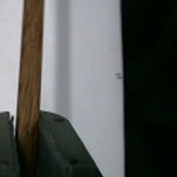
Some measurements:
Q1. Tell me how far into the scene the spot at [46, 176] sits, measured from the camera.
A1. Approx. 8.6 cm

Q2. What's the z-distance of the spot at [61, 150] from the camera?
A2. Approx. 8.3 cm

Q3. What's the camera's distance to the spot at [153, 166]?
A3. Approx. 23.0 cm

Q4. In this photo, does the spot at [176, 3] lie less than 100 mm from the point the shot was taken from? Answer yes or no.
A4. No

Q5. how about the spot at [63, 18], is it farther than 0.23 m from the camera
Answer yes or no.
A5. No

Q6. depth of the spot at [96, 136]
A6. Approx. 17.2 cm

